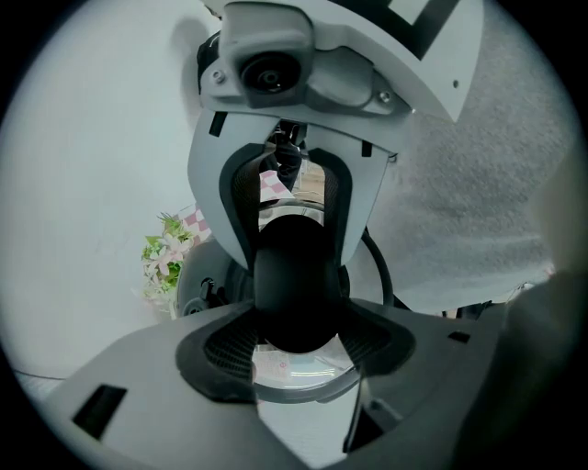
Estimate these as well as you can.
measured depth of point <342, 261> (m) = 0.113
measured depth of point <284, 196> (m) = 0.556
measured depth of point <288, 165> (m) = 1.115
